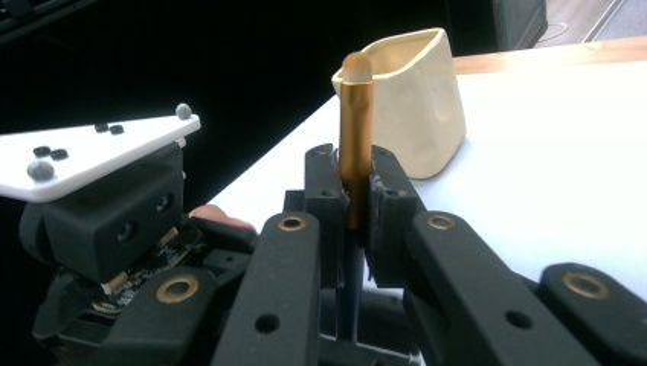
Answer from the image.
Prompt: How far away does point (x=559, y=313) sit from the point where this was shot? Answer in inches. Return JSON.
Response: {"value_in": 2}

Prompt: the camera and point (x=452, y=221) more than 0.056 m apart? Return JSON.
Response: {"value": true}

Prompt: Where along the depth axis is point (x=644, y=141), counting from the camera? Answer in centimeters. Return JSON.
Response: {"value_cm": 24}

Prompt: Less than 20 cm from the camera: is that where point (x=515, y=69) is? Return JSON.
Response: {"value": false}

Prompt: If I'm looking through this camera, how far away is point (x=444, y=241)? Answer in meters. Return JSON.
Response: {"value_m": 0.07}

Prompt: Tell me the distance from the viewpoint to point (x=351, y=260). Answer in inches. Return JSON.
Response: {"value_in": 4}

